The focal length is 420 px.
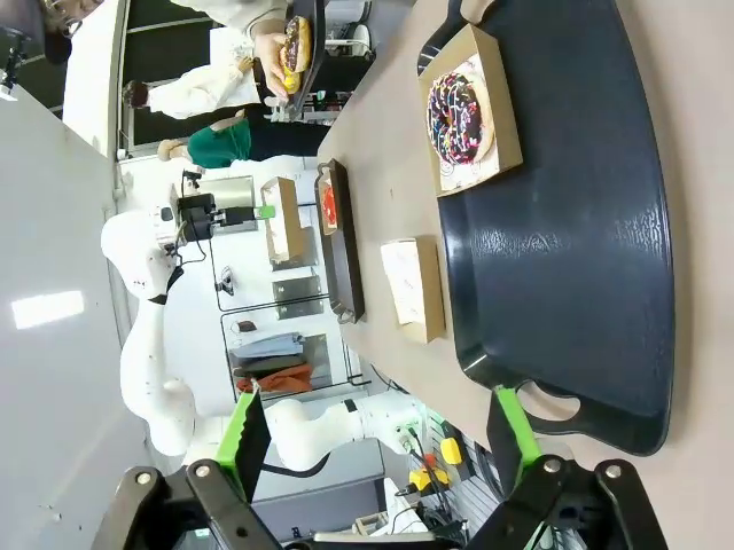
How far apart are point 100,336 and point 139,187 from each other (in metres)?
1.728

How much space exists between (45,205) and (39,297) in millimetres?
668

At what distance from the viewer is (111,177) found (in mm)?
3667

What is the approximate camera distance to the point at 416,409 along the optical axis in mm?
1066

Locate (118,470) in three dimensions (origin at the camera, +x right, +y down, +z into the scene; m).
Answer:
(-2.089, 1.532, 2.740)

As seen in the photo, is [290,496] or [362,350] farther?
[290,496]

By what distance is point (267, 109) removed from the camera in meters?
2.889

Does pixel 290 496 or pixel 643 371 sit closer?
pixel 643 371

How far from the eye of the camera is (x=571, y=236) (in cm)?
29.7

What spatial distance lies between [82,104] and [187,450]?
390.5 cm

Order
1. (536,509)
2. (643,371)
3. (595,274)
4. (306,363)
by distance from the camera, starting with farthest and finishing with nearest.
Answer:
1. (306,363)
2. (595,274)
3. (643,371)
4. (536,509)

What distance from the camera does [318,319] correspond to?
14.528 ft

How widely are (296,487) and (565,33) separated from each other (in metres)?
4.989

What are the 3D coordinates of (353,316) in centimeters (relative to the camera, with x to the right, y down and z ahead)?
(-4.4, 7.6, 96.6)

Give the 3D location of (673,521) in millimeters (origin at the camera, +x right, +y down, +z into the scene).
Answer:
(219, 173, 209)

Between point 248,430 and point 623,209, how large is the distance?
0.261 m

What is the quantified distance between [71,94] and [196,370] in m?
3.176

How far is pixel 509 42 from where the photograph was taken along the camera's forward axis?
0.315 m

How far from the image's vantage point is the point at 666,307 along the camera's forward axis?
219 mm

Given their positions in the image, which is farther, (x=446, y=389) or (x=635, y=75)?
(x=446, y=389)

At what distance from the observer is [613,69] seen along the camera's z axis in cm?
22.2

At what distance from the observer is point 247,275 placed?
423.4cm

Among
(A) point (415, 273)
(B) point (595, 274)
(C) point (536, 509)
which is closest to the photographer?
(C) point (536, 509)
